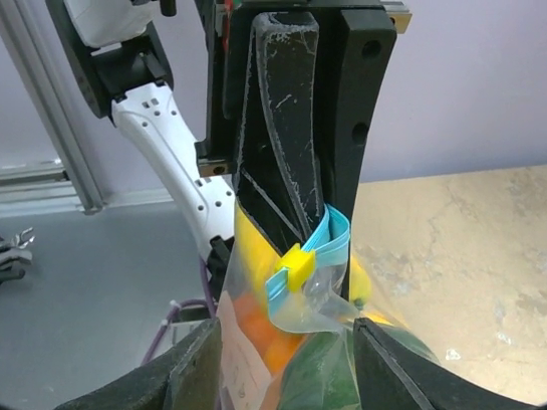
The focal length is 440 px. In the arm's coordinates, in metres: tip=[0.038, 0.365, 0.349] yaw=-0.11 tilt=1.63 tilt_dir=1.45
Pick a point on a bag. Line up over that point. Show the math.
Bag: pixel (289, 394)
Going straight down, the gripper lands at: (295, 409)
Offset right in the picture ≈ -0.003 m
Offset up in the picture ≈ 0.007 m
Picture right, in the arm's axes = (cos(yaw), sin(yaw)) = (cos(-0.11), sin(-0.11)) = (0.994, -0.110)
Picture up, in the arm's axes = (-sin(yaw), cos(yaw)) = (0.110, 0.994)
Move = offset right · picture right + offset up · picture up = -0.003 · (0.994, -0.110) + 0.007 · (0.110, 0.994) = (-0.002, 0.007) m
Goal = tip + move = (0.038, 0.365) + (-0.002, 0.007) = (0.036, 0.372) m
Distance to move = √((-0.002)² + 0.007²) = 0.007 m
Already lined up (within 0.02 m)? 0.007 < 0.02, so yes
